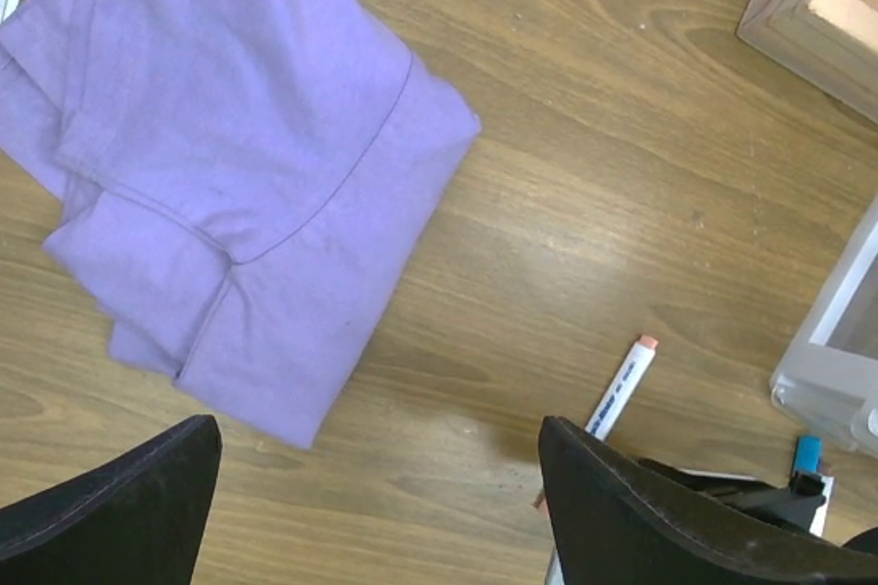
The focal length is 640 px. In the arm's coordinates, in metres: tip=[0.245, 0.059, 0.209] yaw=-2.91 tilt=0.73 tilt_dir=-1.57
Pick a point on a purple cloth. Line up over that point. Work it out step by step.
Purple cloth: pixel (249, 153)
Spot straight below the gripper: (324, 331)
Offset right in the picture ≈ -0.032 m
Offset up in the picture ≈ 0.082 m
Picture right, in the arm's axes = (cos(yaw), sin(yaw)) = (cos(-2.91), sin(-2.91)) = (-0.973, -0.230)
Picture up, in the arm's axes = (-sin(yaw), cos(yaw)) = (0.230, -0.973)
Move = offset right · picture right + offset up · picture up = -0.032 · (-0.973, -0.230) + 0.082 · (0.230, -0.973) = (0.050, -0.072) m
Target = tip + move = (0.245, 0.059) + (0.050, -0.072) = (0.295, -0.013) m
Length of the move = √(0.050² + (-0.072)²) = 0.088 m
Lined up before the move (within 0.02 m)? 0.088 ≥ 0.02, so no
